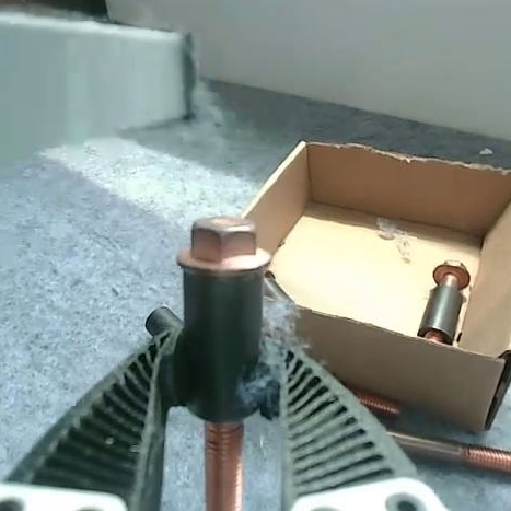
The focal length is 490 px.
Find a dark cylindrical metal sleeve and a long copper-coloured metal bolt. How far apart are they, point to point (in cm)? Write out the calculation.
Dark cylindrical metal sleeve: at (218, 351), depth: about 10.6 cm
Long copper-coloured metal bolt: at (496, 461), depth: about 20.8 cm
Gap across the image: about 12.8 cm
Depth gap = 20.8 - 10.6 = 10.2 cm
Total distance = sqrt(gap across the image^2 + depth gap^2) = sqrt(12.8^2 + 10.2^2) = 16.4 cm
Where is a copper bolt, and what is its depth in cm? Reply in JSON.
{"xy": [223, 437], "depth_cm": 11.2}
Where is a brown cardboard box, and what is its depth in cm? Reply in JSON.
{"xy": [355, 270], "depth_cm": 31.5}
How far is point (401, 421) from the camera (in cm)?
23.3
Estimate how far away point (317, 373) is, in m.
0.106
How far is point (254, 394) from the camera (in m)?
0.109
